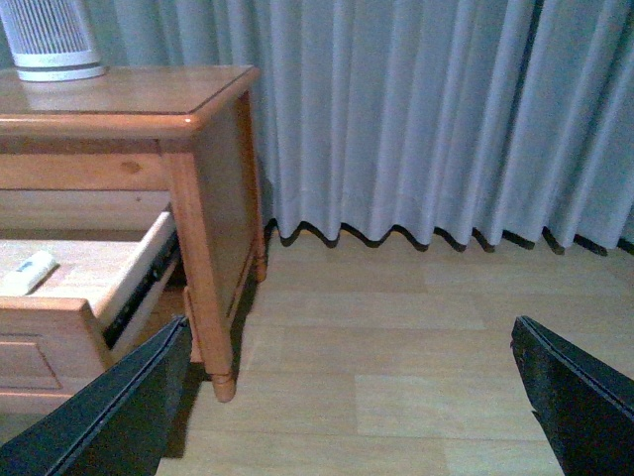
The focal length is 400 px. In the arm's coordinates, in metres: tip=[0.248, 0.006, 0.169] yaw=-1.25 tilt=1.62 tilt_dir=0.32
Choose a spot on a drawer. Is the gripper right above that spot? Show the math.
Drawer: pixel (82, 319)
Where the gripper would land: below the picture
Offset right in the picture ~ -0.193 m
Offset up in the picture ~ 0.160 m
Picture right, in the arm's axes = (cos(yaw), sin(yaw)) = (cos(-1.25), sin(-1.25)) = (0.315, -0.949)
Picture up, in the arm's axes = (-sin(yaw), cos(yaw)) = (0.949, 0.315)
Move = offset right * picture right + offset up * picture up = -0.193 * (0.315, -0.949) + 0.160 * (0.949, 0.315) = (0.091, 0.234) m
Goal = tip + move = (0.248, 0.006) + (0.091, 0.234) = (0.339, 0.240) m
Length of the move = sqrt(0.091**2 + 0.234**2) = 0.251 m
Lined up (within 0.02 m)? 0.251 >= 0.02, so no
